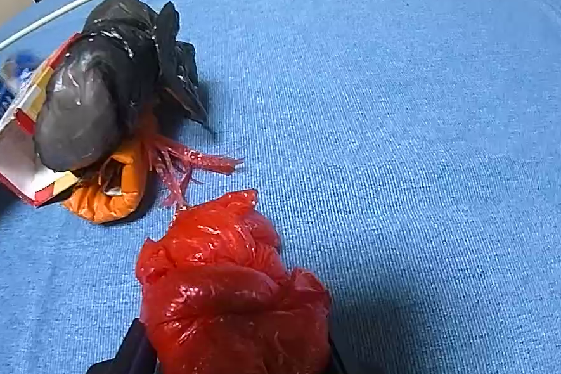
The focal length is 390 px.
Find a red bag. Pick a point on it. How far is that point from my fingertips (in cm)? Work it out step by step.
Where the fingertips would meet: at (232, 333), depth ~ 12.9 cm
Red bag: at (239, 335), depth ~ 9.3 cm
Ahead = object depth - fingertip depth = 9.3 - 12.9 = -3.6 cm
Right of the fingertips ~ 0.2 cm
Down from the fingertips ~ -1.0 cm
Distance = sqrt(ahead**2 + right**2 + down**2) = sqrt((-3.6)**2 + 0.2**2 + (-1.0)**2) = 3.7 cm
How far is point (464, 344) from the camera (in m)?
0.111
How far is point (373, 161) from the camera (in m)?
0.163
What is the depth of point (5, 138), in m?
0.167
